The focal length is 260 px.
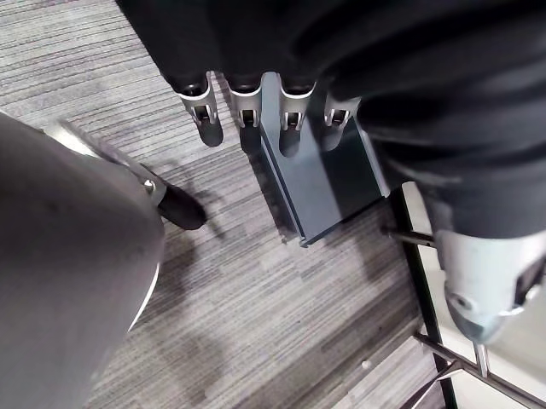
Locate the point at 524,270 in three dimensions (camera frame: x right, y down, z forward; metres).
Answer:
(0.075, 0.018, 0.080)

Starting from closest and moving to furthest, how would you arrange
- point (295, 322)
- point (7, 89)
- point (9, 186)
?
point (9, 186) → point (7, 89) → point (295, 322)

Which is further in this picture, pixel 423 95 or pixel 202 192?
pixel 202 192

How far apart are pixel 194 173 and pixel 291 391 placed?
1.998 ft

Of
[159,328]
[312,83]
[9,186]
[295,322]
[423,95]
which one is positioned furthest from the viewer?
[295,322]

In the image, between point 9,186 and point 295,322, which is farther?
point 295,322

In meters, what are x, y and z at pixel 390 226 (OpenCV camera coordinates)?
(0.334, 0.043, 0.791)

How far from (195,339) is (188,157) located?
402 millimetres

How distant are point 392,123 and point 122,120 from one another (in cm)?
55.5

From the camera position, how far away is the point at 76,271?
105 mm

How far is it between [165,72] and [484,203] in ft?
0.335

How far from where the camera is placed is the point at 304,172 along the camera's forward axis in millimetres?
506

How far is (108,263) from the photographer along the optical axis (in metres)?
0.129

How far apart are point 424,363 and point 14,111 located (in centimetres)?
125.4

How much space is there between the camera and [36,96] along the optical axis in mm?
439

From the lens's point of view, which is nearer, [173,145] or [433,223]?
[433,223]

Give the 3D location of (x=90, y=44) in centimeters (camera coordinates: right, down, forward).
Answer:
(-34.1, -30.0, 46.1)

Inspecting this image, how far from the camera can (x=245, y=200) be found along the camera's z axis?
0.603 metres

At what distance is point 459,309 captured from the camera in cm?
10.4

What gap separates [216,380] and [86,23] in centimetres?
76.7

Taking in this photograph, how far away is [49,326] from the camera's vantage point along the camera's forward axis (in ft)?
0.296

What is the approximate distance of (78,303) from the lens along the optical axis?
0.106 metres

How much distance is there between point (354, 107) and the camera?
0.401 ft
